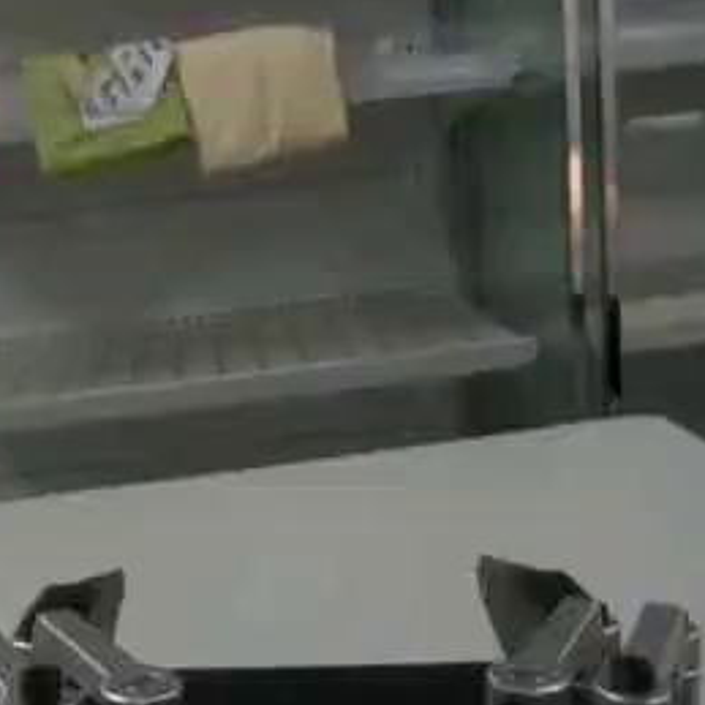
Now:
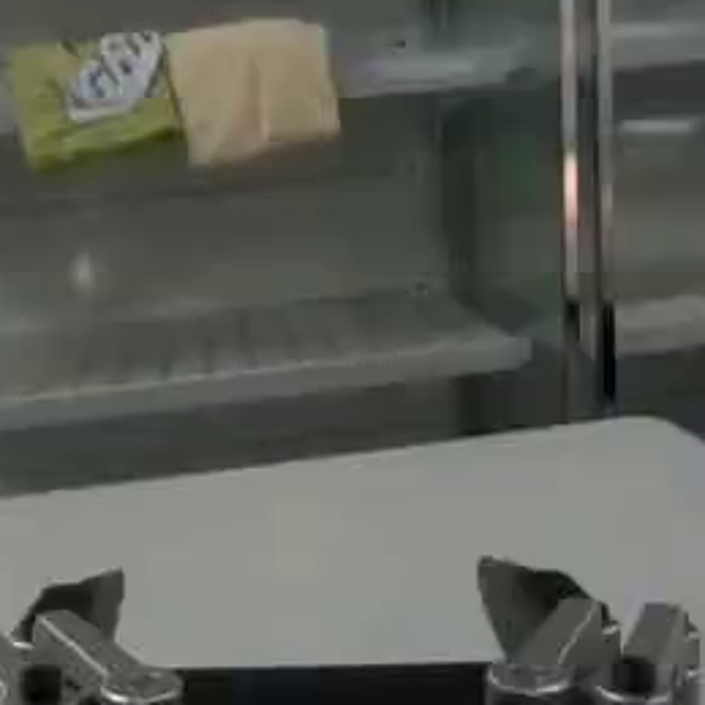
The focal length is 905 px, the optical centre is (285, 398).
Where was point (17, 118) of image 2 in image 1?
[33, 127]
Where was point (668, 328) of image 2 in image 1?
[672, 325]
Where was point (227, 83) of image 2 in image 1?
[236, 89]
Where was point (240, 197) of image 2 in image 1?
[250, 199]
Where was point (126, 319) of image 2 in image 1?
[139, 320]
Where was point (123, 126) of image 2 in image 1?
[136, 133]
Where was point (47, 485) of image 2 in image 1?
[62, 484]
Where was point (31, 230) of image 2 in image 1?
[45, 233]
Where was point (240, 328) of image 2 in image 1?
[251, 328]
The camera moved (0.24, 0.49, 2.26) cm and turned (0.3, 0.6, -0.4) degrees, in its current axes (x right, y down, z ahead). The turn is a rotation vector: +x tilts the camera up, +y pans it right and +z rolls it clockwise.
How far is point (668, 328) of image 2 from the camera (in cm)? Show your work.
Match in image 1: (672, 325)
Lens distortion: small
Corrected for the turn = (672, 325) rotated by (-0.3, -0.6, 0.4) degrees = (661, 333)
Disparity in x = 661 - 668 = -7 px, too small to triangulate
Depth by eye: about 117.4 cm
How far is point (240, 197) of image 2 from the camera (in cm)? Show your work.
Match in image 1: (250, 199)
Lens distortion: small
Corrected for the turn = (250, 199) rotated by (-0.3, -0.6, 0.4) degrees = (242, 204)
Disparity in y = 204 - 197 = 7 px, too small to triangulate
Depth by eye: about 148.0 cm
